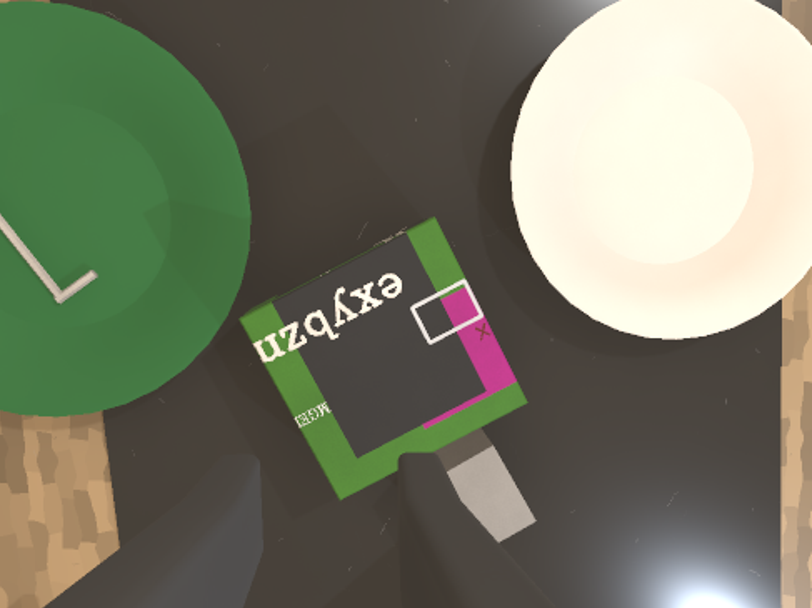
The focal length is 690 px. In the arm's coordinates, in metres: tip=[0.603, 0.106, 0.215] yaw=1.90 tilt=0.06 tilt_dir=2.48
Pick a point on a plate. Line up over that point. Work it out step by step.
Plate: pixel (82, 202)
Where the gripper would land: (337, 351)
Error right in the image: about -0.123 m
Error up in the image: about 0.068 m
Image right, in the arm's axes = (cos(yaw), sin(yaw)) = (cos(1.90), sin(1.90)) = (-0.323, 0.946)
Image up, in the arm's axes = (-sin(yaw), cos(yaw)) = (-0.946, -0.323)
Move = error right * image right + error up * image up = -0.123 * (-0.323, 0.946) + 0.068 * (-0.946, -0.323) = (-0.025, -0.138) m
Goal = tip + move = (0.603, 0.106) + (-0.025, -0.138) = (0.578, -0.032) m
Distance to move = sqrt((-0.025)^2 + (-0.138)^2) = 0.140 m
Lined up to begin with (within 0.02 m)? 0.140 >= 0.02, so no
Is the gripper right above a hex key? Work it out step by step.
Hex key: pixel (32, 259)
Where the gripper would land: (337, 351)
Error right in the image: about -0.146 m
Error up in the image: about 0.042 m
Image right, in the arm's axes = (cos(yaw), sin(yaw)) = (cos(1.90), sin(1.90)) = (-0.323, 0.946)
Image up, in the arm's axes = (-sin(yaw), cos(yaw)) = (-0.946, -0.323)
Move = error right * image right + error up * image up = -0.146 * (-0.323, 0.946) + 0.042 * (-0.946, -0.323) = (0.007, -0.152) m
Goal = tip + move = (0.603, 0.106) + (0.007, -0.152) = (0.610, -0.046) m
Distance to move = sqrt(0.007^2 + (-0.152)^2) = 0.152 m
Lined up (within 0.02 m)? 0.152 >= 0.02, so no
